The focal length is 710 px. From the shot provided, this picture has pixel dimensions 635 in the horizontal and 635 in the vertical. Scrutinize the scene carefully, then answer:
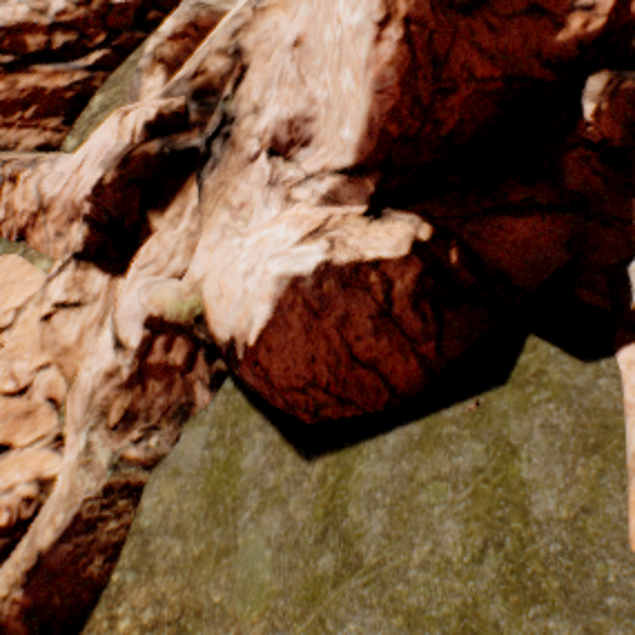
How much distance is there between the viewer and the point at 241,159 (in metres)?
18.6

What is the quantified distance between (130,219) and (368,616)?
519 inches

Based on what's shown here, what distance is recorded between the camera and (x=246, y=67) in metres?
19.7

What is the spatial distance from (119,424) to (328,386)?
6.26 meters

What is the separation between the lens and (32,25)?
103ft

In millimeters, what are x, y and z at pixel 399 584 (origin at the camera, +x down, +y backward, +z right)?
(4053, -12618, 1299)

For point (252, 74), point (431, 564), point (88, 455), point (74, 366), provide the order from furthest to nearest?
point (74, 366) → point (252, 74) → point (88, 455) → point (431, 564)

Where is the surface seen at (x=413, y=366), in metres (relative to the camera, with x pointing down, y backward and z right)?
(0.76, -13.65, 1.75)

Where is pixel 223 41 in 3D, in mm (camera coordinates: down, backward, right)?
(-8425, -20397, -2870)

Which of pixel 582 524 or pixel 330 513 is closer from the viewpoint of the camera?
pixel 582 524

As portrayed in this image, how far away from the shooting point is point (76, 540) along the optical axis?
16.9 metres

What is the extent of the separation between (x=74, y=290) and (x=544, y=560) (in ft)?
53.2

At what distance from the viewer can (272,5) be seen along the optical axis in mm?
19433

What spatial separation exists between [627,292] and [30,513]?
14940 mm

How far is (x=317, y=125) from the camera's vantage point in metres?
16.6

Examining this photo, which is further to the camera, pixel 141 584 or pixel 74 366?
pixel 74 366

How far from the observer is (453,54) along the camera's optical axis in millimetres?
12305

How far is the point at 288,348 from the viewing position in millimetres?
14515

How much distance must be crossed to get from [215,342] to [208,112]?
733cm

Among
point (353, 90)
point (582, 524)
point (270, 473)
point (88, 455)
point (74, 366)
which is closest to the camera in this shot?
point (582, 524)

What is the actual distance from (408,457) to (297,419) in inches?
112

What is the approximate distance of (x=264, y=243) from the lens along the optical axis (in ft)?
51.4

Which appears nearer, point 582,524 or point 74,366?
point 582,524
